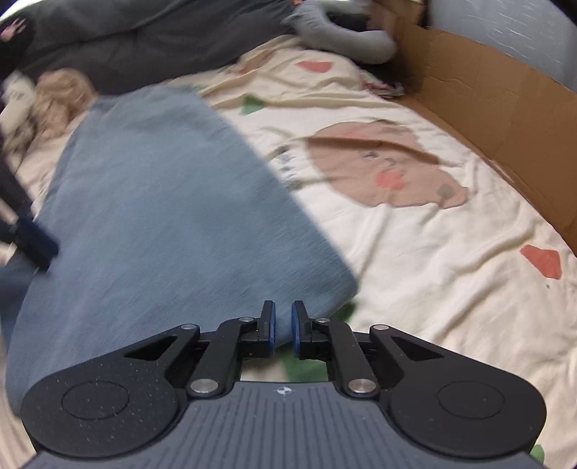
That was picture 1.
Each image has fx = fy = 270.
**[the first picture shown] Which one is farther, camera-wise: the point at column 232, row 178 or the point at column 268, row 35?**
point at column 268, row 35

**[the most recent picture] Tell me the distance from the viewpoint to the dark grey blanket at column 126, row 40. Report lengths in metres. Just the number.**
0.482

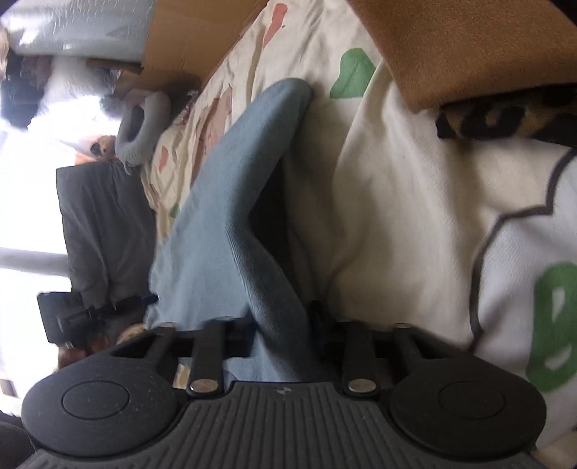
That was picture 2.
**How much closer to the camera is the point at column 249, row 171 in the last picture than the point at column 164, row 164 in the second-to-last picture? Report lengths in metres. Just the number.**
0.128

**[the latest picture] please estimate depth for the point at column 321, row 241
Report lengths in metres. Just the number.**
0.160

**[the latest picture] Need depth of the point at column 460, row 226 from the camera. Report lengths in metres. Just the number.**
0.087

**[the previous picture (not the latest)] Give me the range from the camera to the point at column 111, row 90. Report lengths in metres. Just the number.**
0.553

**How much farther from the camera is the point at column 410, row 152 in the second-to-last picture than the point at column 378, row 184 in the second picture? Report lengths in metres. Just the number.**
0.197

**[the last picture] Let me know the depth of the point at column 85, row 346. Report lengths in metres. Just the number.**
0.288

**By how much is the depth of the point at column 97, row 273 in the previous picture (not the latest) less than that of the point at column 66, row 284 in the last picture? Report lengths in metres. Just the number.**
0.680

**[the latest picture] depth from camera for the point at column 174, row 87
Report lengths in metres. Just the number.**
0.727

